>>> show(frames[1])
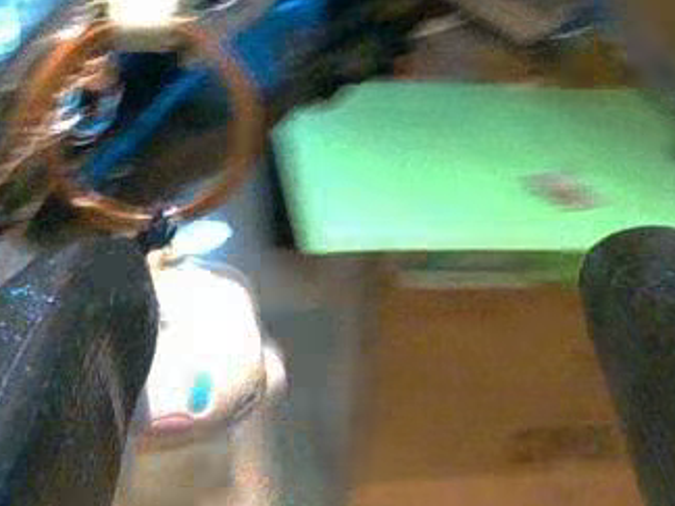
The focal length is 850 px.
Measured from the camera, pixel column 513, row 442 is 37 inches away.
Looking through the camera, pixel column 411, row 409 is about 36 inches away.
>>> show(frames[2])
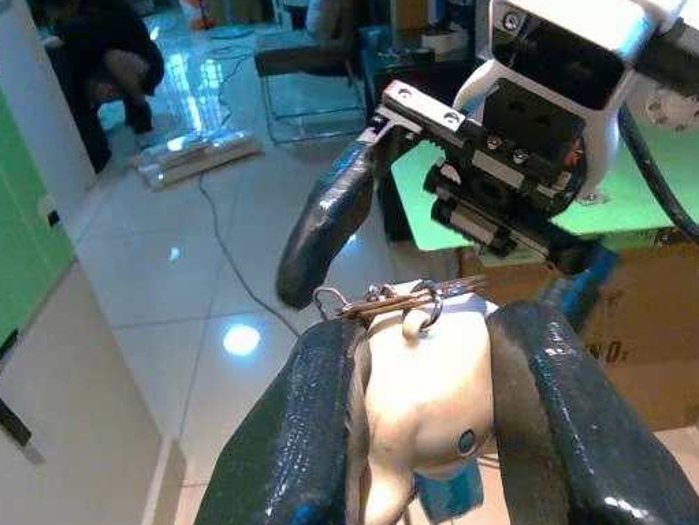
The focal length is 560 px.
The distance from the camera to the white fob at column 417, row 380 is 4 inches.
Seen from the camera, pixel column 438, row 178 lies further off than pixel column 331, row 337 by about 4 inches.
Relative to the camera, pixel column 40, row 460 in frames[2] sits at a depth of 27 inches.
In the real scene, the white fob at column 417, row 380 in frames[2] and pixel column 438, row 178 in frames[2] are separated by 5 inches, point to point.
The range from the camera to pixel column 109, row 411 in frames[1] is 3 inches.
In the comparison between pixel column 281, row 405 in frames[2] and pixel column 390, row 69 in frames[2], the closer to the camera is pixel column 281, row 405 in frames[2].
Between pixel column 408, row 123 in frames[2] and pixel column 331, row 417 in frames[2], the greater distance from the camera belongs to pixel column 408, row 123 in frames[2].
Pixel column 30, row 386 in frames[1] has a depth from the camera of 3 inches.
